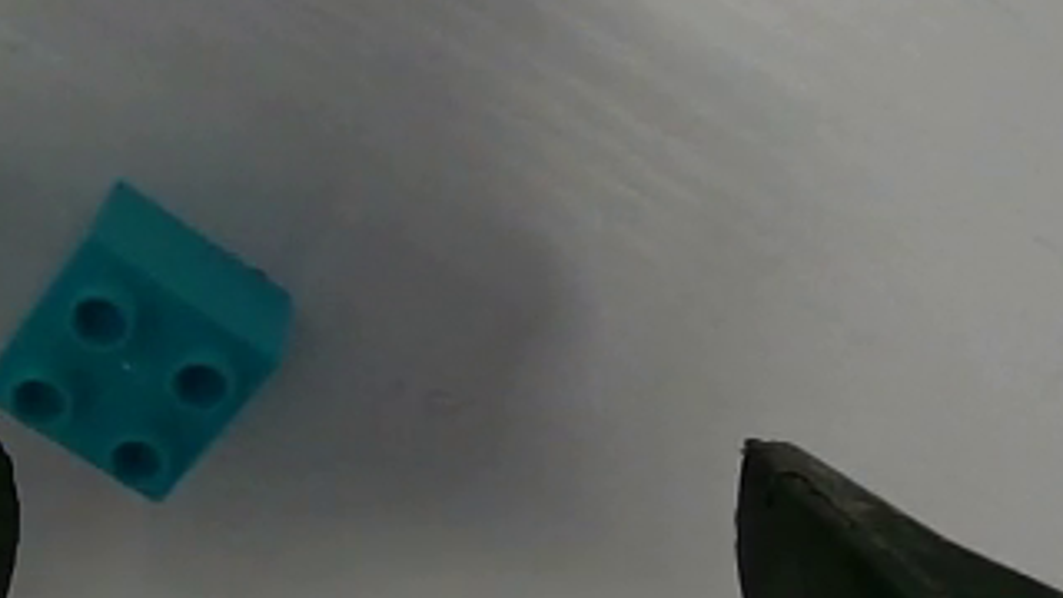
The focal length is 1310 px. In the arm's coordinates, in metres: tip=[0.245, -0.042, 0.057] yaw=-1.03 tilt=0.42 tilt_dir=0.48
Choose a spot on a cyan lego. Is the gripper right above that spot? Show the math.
Cyan lego: at (157, 333)
Spot straight below the gripper: (375, 282)
Error right in the picture ≈ -0.029 m
Error up in the picture ≈ 0.001 m
Picture right, in the arm's axes = (cos(yaw), sin(yaw)) = (cos(-1.03), sin(-1.03)) = (0.515, -0.857)
Picture up, in the arm's axes = (-sin(yaw), cos(yaw)) = (0.857, 0.515)
Move = error right × picture right + error up × picture up = -0.029 × (0.515, -0.857) + 0.001 × (0.857, 0.515) = (-0.014, 0.025) m
Target = tip + move = (0.245, -0.042) + (-0.014, 0.025) = (0.231, -0.017) m
Length of the move = √((-0.014)² + 0.025²) = 0.029 m
Lined up (within 0.02 m)? 0.029 ≥ 0.02, so no
